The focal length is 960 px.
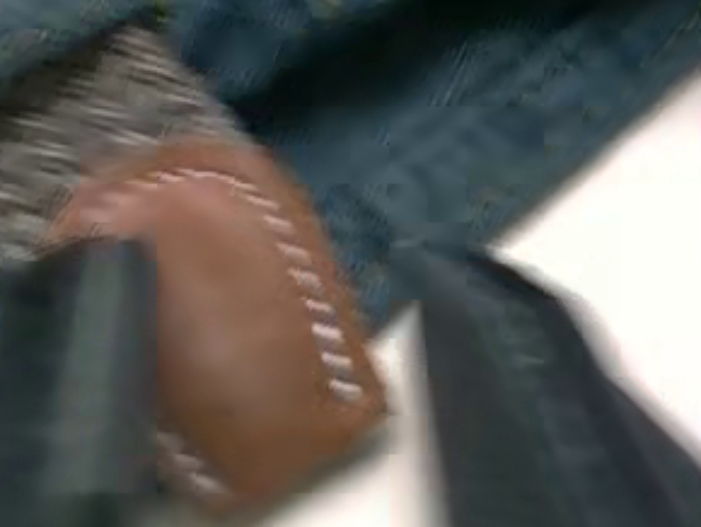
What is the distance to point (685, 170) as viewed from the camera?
0.140m

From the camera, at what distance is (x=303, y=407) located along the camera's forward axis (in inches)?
3.80

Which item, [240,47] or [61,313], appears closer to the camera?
[61,313]

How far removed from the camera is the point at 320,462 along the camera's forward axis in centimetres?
9.9

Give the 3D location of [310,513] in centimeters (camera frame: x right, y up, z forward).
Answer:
(-0.5, -2.8, 10.8)

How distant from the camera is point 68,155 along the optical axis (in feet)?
0.316

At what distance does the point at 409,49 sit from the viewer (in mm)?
126

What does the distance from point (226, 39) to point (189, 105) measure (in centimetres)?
1.8

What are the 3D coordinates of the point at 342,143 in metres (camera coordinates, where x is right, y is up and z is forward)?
(-0.001, 0.015, 0.122)

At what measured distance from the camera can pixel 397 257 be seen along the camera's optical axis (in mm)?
111

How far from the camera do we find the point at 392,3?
116 millimetres

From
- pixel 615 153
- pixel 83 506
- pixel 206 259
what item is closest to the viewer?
pixel 83 506

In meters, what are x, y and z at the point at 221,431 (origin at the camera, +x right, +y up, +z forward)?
(-0.013, -0.017, 0.095)

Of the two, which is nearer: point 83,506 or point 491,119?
point 83,506

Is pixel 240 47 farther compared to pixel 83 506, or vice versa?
pixel 240 47

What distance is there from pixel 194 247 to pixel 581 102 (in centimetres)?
6.2

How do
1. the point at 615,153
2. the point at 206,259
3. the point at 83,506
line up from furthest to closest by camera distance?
the point at 615,153
the point at 206,259
the point at 83,506

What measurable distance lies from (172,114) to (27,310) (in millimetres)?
33

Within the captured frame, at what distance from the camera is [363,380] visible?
9.9 centimetres

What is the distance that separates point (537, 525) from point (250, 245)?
41 mm

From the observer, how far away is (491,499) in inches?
3.00

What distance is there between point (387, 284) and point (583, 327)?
3.6cm

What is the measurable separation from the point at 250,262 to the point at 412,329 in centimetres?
2.4
